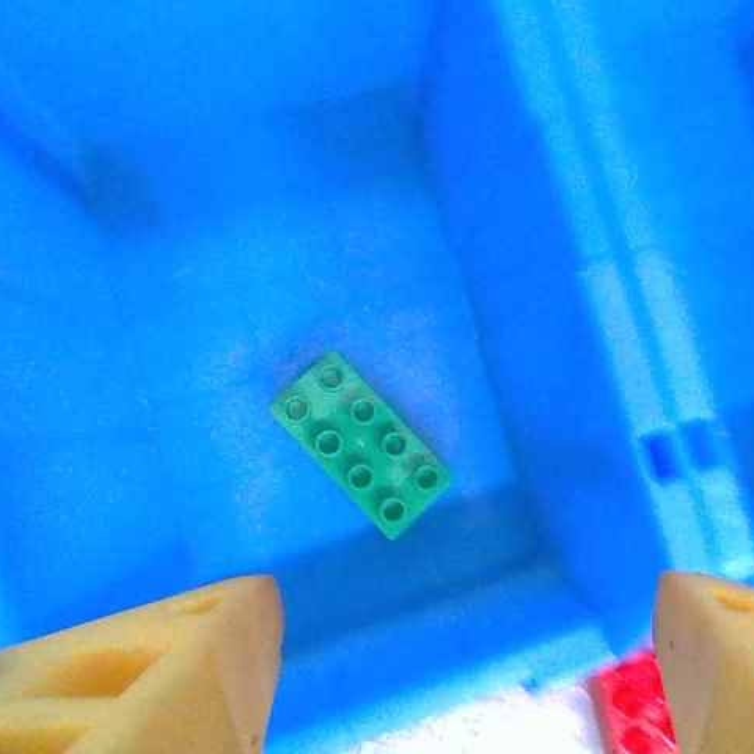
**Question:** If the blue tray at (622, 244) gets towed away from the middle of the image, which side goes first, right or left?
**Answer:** right

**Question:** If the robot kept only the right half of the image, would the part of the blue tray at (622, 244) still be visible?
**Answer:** yes

